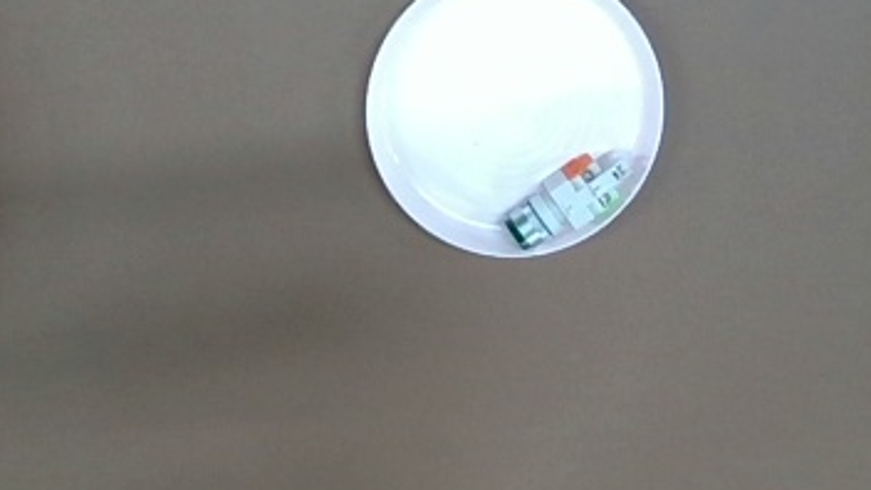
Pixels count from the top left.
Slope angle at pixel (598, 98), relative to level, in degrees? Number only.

1

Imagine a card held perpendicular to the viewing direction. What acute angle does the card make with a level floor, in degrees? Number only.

14

